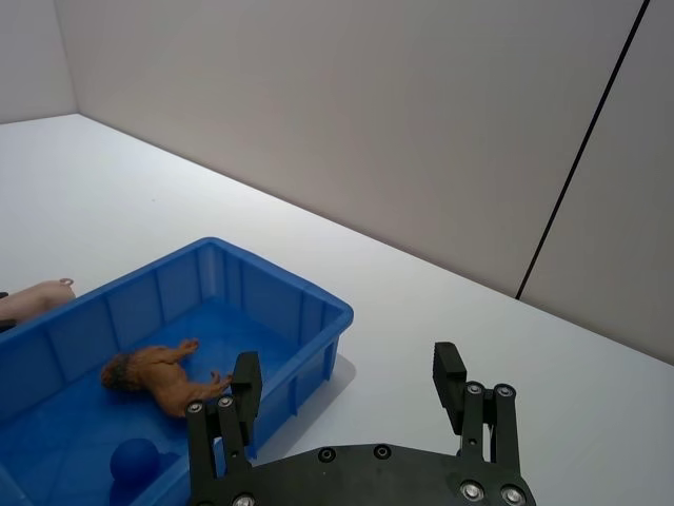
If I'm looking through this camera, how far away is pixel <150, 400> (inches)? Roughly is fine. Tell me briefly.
The distance from the camera to pixel <150, 400> is 13 in.
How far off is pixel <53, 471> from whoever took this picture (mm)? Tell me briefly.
From the viewpoint of this photo, pixel <53, 471> is 278 mm away.
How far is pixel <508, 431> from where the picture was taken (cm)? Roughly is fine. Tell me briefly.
The camera is separated from pixel <508, 431> by 13 cm.
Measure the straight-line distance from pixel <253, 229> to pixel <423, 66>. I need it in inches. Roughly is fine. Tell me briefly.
In the real scene, pixel <253, 229> and pixel <423, 66> are separated by 12 in, point to point.
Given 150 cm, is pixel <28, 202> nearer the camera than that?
yes
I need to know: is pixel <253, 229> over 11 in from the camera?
yes
